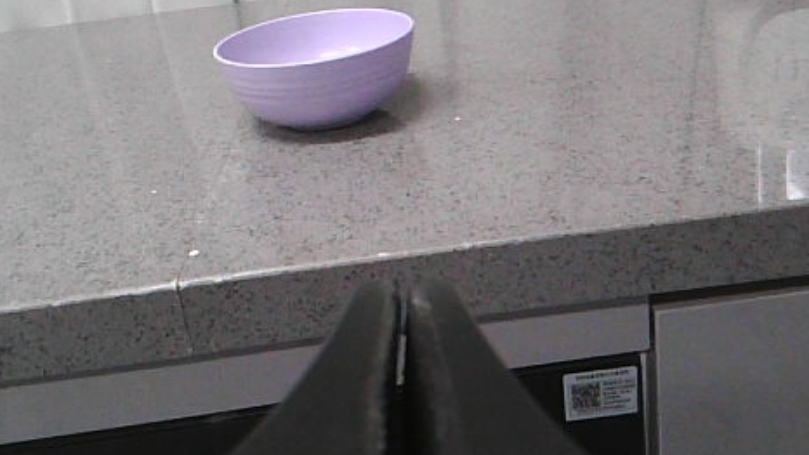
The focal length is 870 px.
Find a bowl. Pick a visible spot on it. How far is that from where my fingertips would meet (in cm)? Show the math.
Where the fingertips would meet: at (407, 348), depth ≈ 12.0 cm
Bowl: at (315, 70), depth ≈ 51.8 cm
Forward = object depth − fingertip depth = 51.8 − 12.0 = 39.8 cm
Right of the fingertips ≈ -5.5 cm
Down from the fingertips ≈ -6.7 cm
Straight-line distance = √(forward² + right² + down²) = √(39.8² + (-5.5)² + (-6.7)²) = 40.7 cm
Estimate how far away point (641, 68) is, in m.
0.61
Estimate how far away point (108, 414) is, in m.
0.45
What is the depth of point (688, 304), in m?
0.44
